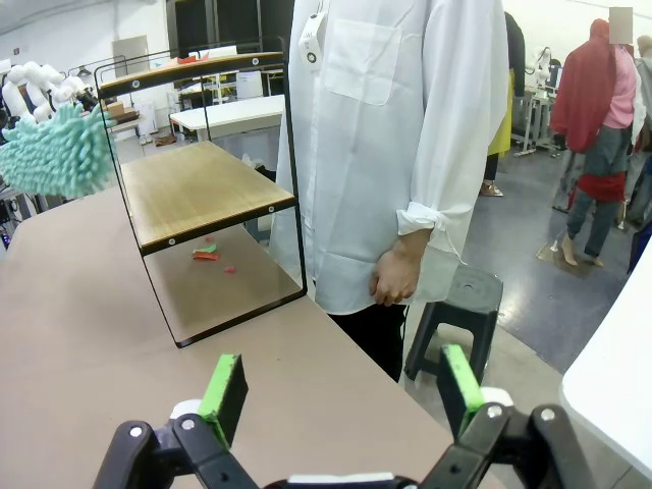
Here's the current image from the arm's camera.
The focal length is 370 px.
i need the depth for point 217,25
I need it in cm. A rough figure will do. 592 cm
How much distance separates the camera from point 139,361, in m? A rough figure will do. 0.45 m
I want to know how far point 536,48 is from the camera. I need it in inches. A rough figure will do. 152 in
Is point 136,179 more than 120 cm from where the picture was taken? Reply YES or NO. NO
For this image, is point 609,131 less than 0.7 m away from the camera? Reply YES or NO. NO
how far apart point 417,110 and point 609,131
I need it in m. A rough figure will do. 1.74 m
